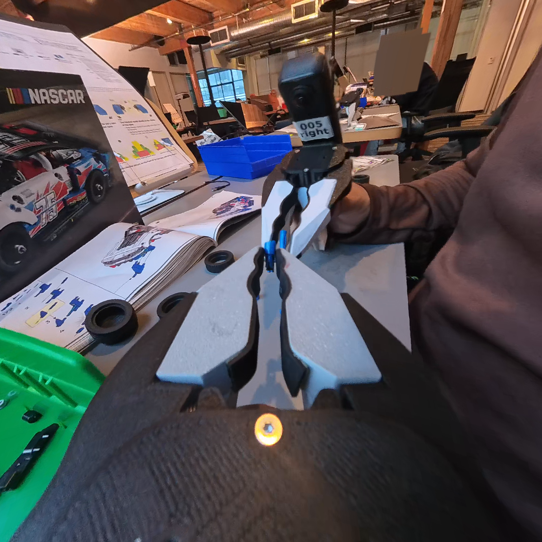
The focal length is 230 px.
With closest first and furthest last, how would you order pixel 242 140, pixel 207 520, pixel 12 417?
pixel 207 520, pixel 12 417, pixel 242 140

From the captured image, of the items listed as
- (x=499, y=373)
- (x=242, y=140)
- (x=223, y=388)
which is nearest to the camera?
(x=223, y=388)

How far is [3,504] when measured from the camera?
0.139 m

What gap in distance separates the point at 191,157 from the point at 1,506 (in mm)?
759

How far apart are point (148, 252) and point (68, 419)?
0.211 m

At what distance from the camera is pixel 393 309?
0.230m

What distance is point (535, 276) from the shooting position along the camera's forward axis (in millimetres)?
152

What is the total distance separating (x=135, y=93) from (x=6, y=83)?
0.431m

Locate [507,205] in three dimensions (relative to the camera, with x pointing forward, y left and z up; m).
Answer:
(0.175, -0.182, 0.050)

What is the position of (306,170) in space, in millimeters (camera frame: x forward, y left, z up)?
(243, -38, 107)

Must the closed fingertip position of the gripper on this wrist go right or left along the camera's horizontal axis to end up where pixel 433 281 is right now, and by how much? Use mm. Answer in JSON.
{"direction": "right", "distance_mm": 167}

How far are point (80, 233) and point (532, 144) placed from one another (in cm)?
56.0

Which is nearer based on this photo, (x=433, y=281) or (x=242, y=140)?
(x=433, y=281)

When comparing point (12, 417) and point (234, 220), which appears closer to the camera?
point (12, 417)

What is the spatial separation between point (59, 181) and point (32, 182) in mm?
32

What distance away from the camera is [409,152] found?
2.611 m

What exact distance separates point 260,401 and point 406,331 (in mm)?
144

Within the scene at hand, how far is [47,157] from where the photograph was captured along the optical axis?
0.336m

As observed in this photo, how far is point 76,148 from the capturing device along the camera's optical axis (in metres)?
0.363

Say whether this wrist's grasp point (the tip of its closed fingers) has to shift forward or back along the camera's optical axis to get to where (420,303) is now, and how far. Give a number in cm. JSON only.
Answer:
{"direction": "forward", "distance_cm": 9.1}

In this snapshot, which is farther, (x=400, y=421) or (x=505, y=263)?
(x=505, y=263)

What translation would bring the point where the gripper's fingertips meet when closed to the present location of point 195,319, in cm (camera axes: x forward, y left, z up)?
(-7.0, 2.7, -3.2)

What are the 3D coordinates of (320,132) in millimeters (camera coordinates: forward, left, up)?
(250, -55, 152)

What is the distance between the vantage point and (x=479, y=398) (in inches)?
6.30

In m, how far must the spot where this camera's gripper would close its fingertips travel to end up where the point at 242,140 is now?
0.975

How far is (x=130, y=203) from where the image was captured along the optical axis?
455mm

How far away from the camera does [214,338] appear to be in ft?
0.247
